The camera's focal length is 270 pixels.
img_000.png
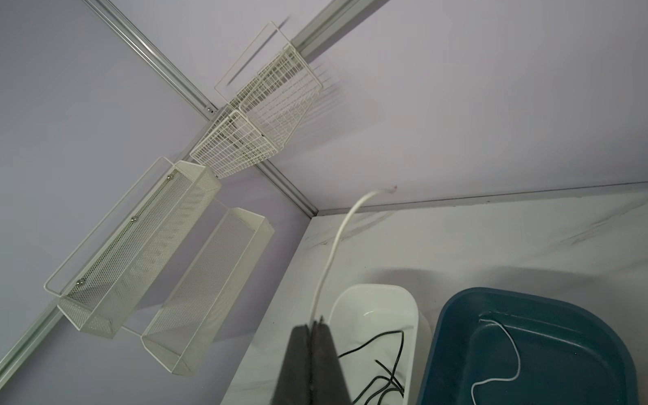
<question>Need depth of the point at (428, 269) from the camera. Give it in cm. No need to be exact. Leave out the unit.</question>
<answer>50</answer>
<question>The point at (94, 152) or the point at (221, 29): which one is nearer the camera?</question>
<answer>point at (221, 29)</answer>
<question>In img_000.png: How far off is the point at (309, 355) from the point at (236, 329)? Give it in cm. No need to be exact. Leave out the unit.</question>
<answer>75</answer>
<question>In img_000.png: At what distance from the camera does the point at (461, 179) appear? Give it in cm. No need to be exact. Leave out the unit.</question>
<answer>53</answer>
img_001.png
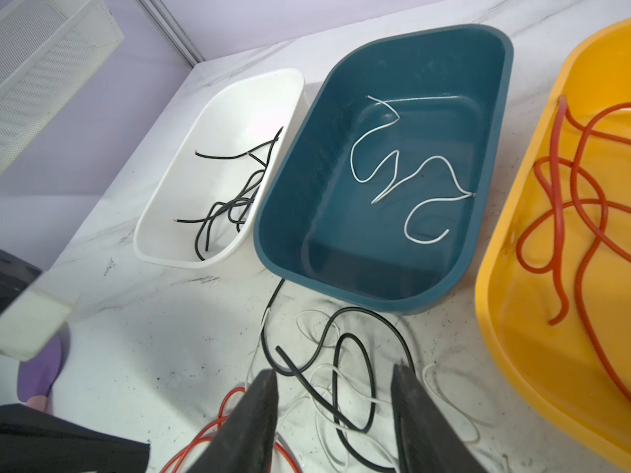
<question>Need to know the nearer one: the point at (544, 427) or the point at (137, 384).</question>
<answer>point at (544, 427)</answer>
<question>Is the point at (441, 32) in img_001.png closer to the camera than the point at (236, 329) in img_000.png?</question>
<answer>Yes</answer>
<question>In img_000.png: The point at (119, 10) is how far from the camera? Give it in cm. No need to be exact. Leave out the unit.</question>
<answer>56</answer>
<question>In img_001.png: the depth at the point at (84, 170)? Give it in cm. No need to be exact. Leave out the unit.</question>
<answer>55</answer>
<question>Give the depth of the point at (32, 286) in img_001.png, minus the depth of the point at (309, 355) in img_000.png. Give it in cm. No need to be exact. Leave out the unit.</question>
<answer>5</answer>
